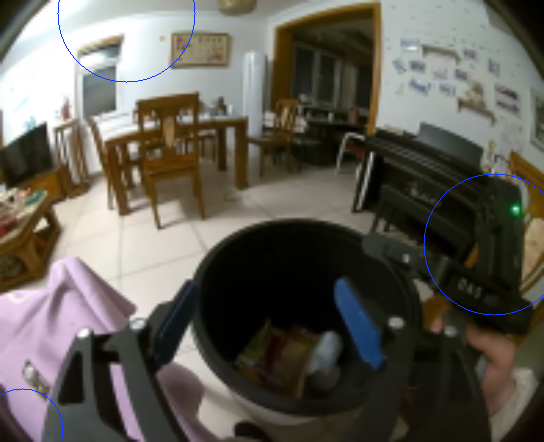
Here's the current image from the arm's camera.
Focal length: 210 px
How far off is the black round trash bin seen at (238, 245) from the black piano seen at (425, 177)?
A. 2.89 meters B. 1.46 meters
B
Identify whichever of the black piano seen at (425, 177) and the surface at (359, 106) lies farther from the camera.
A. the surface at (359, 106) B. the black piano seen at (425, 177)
A
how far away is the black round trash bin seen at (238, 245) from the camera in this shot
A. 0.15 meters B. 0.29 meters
B
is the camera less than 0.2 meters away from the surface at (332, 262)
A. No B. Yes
A
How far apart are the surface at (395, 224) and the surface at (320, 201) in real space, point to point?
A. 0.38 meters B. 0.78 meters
B
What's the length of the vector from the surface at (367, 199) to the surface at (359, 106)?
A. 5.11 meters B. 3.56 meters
B
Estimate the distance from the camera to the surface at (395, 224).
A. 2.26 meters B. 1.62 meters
B
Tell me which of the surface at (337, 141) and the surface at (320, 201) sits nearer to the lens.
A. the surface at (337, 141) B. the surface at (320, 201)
B
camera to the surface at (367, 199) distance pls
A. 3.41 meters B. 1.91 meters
B
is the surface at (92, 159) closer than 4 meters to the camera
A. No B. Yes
B
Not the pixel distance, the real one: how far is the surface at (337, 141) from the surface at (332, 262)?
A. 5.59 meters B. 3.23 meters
B
